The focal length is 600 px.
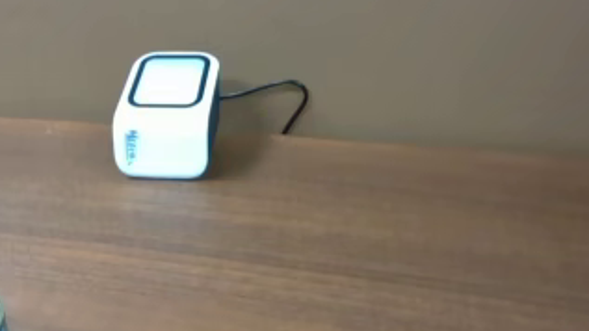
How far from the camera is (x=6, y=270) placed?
422mm

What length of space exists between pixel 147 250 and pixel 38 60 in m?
0.344

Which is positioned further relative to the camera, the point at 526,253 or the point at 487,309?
the point at 526,253

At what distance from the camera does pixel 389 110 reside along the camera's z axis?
2.081 ft

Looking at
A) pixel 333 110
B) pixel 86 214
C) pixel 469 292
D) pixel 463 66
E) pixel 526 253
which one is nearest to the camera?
pixel 469 292

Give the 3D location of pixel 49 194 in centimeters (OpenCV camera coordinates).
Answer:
(-22.2, 2.6, 52.6)

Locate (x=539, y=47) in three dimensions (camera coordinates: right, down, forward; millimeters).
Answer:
(227, -110, 584)

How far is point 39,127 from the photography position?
66.5cm

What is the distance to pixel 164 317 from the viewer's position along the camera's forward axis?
1.258 ft

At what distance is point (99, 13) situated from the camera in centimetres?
63.5

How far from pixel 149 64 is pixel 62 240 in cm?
21.2

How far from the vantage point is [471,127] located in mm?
629

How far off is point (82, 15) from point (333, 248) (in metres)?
0.390

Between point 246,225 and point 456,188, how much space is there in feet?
0.630

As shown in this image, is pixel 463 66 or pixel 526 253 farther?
pixel 463 66

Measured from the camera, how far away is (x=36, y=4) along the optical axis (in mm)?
641

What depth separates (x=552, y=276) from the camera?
43.3 centimetres

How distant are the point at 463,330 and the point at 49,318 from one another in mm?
261

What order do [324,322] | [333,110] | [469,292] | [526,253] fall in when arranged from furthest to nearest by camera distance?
1. [333,110]
2. [526,253]
3. [469,292]
4. [324,322]

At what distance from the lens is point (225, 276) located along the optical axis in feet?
1.391

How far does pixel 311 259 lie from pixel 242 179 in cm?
13.8

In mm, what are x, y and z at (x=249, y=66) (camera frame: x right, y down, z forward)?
(-49, -105, 636)

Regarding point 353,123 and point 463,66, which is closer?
point 463,66
